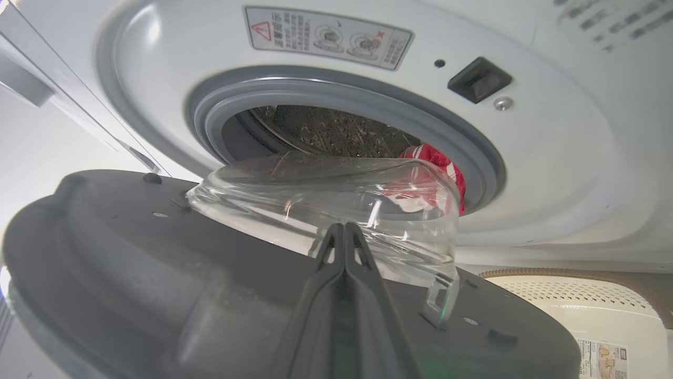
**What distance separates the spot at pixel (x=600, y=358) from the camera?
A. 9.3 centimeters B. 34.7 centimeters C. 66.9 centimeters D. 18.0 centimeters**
B

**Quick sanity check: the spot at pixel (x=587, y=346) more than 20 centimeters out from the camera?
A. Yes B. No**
A

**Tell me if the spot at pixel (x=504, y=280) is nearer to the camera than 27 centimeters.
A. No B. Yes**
A

